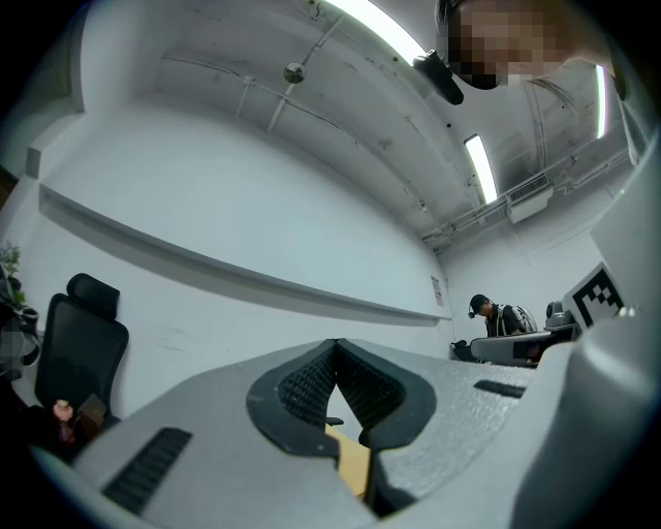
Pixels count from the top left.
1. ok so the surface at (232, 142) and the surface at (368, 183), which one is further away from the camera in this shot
The surface at (368, 183).
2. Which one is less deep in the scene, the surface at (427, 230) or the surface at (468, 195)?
The surface at (468, 195).
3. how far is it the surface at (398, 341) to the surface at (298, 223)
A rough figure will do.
6 ft.
